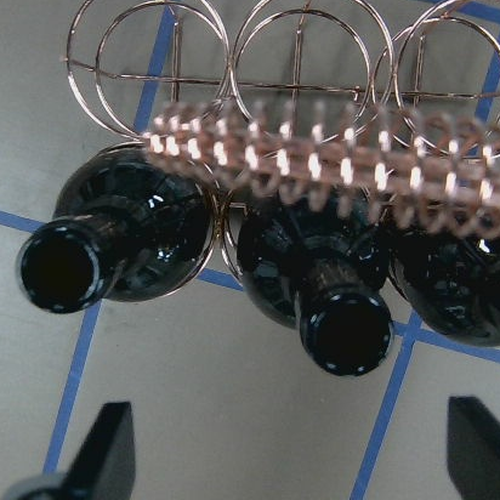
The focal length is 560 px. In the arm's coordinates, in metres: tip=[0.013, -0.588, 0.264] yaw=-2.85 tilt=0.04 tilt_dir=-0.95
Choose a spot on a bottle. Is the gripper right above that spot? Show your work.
Bottle: at (128, 238)
Going straight down, the gripper lands at: (275, 328)
Offset right in the image ≈ -0.054 m
Offset up in the image ≈ 0.047 m
Image right, in the arm's axes = (cos(yaw), sin(yaw)) = (cos(-2.85), sin(-2.85)) = (-0.958, -0.287)
Image up, in the arm's axes = (-sin(yaw), cos(yaw)) = (0.287, -0.958)
Move = offset right * image right + offset up * image up = -0.054 * (-0.958, -0.287) + 0.047 * (0.287, -0.958) = (0.065, -0.030) m
New position = tip + move = (0.013, -0.588) + (0.065, -0.030) = (0.078, -0.618) m
Distance to move = sqrt(0.065^2 + (-0.030)^2) = 0.072 m
Lined up (within 0.02 m)? 0.072 >= 0.02, so no
